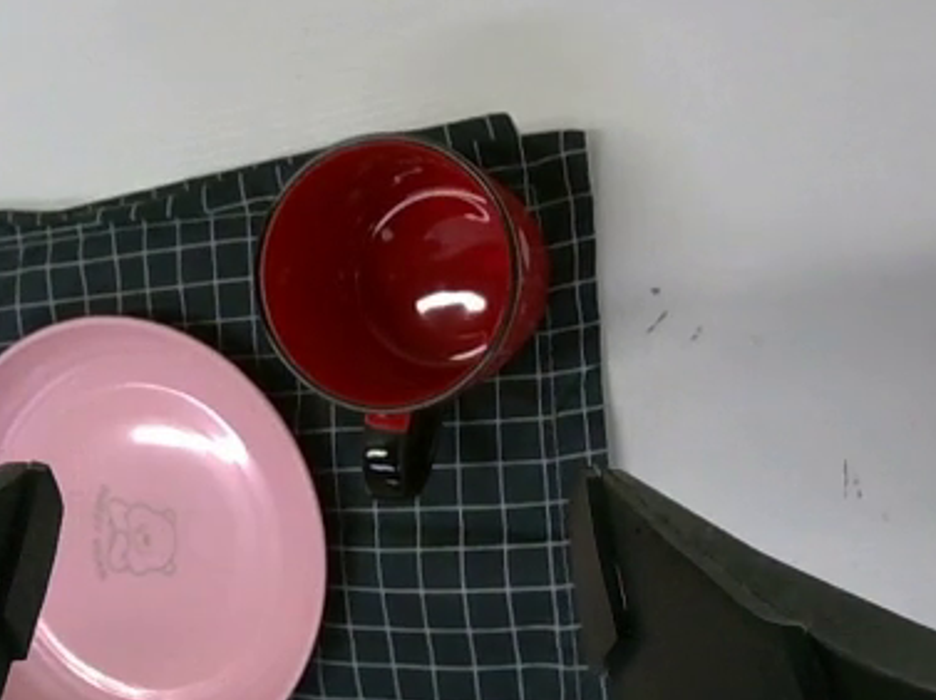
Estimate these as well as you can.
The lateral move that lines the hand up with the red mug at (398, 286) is 0.025 m to the right.
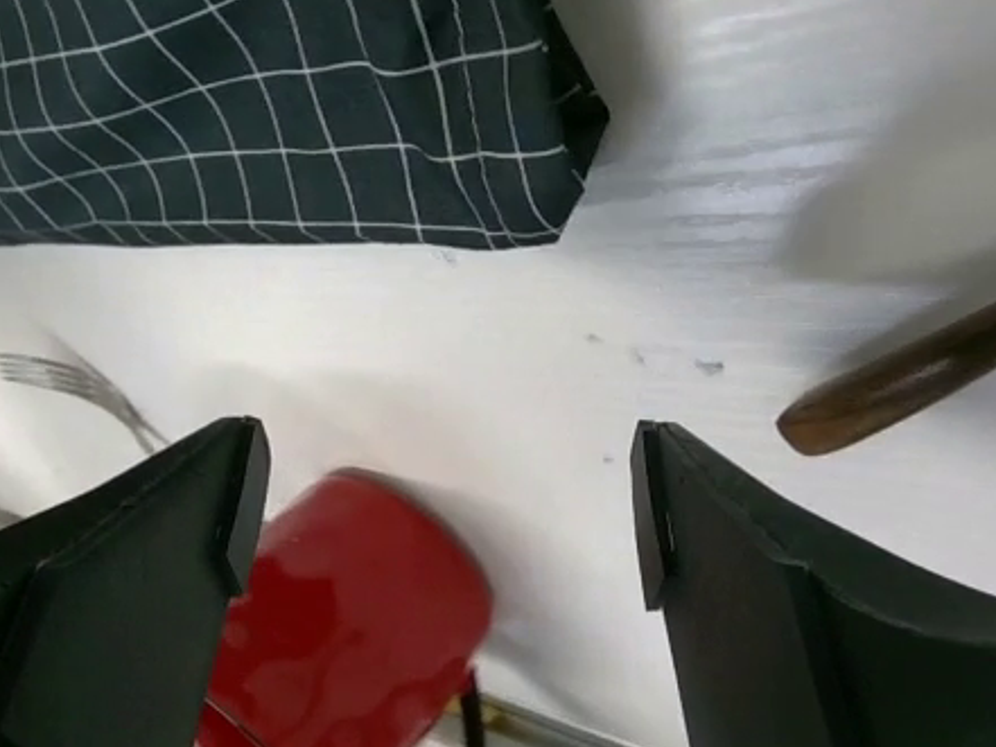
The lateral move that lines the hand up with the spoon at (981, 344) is 0.083 m to the right.
